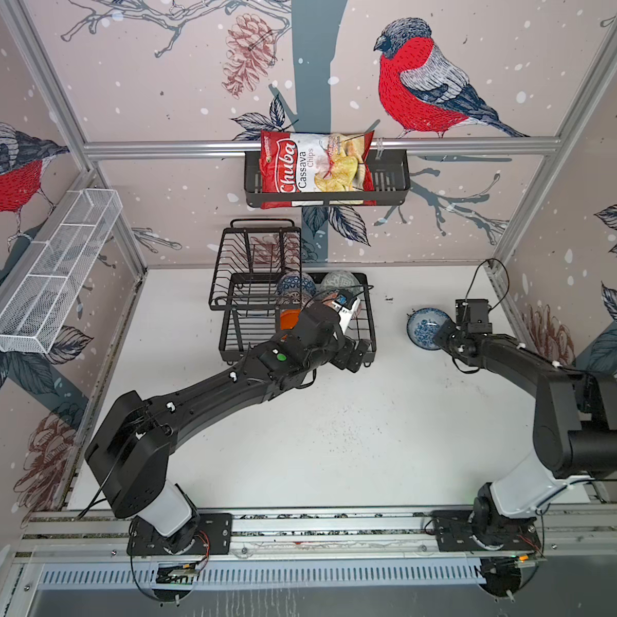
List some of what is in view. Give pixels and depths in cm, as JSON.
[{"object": "dark blue patterned bowl", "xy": [296, 285], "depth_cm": 114.0}]
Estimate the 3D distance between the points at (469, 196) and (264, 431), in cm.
88.3
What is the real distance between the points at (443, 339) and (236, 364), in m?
0.55
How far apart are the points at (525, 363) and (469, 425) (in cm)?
39.2
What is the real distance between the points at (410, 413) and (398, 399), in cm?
4.5
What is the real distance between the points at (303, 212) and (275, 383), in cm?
71.0
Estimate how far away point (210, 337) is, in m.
1.08
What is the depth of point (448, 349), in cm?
88.8
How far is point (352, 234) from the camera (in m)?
1.23
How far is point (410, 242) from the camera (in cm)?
124.7
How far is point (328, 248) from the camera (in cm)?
126.5
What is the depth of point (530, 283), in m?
1.11
